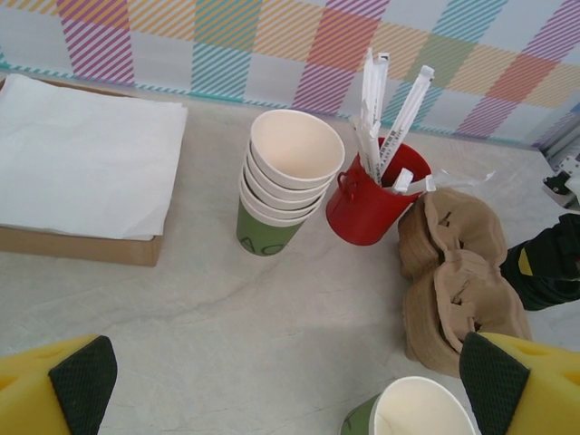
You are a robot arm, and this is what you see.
Give the range difference of the surface at (296, 298) relative to the surface at (43, 376).

Roughly 35.6 centimetres.

Who is nearer to the camera, the red holder at (367, 204) or the surface at (534, 368)?

The surface at (534, 368) is closest.

Based on this photo, what's the distance between the red holder at (367, 204) and the surface at (571, 275)?

23.0 centimetres or so.

Can you tell how far the surface at (571, 275) is from the camera?

Around 38.1 centimetres.

Judging by depth only, is the surface at (30, 326) nearer to the viewer than the surface at (275, 256)? Reply YES or NO.

YES

I'd like the distance from the camera to the surface at (361, 13).

Around 50.9 centimetres.

If you stretched a string from the surface at (361, 13) straight to the surface at (534, 368), how long would it be?

roughly 55.1 centimetres

